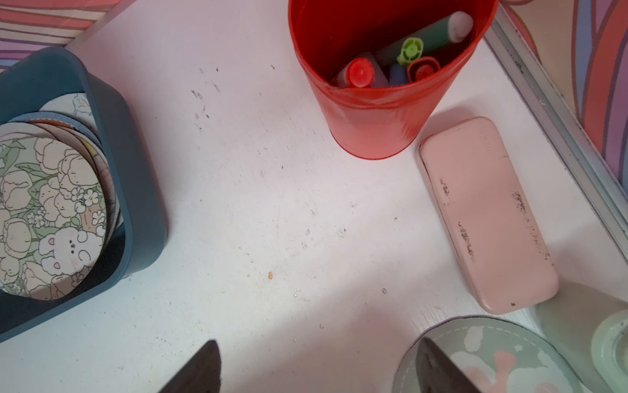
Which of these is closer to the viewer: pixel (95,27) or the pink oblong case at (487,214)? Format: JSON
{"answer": "pink oblong case at (487,214)"}

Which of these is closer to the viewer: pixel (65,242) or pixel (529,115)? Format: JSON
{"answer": "pixel (529,115)"}

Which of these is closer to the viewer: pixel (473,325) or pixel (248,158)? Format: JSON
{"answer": "pixel (473,325)"}

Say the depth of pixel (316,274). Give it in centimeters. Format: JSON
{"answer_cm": 29.0}

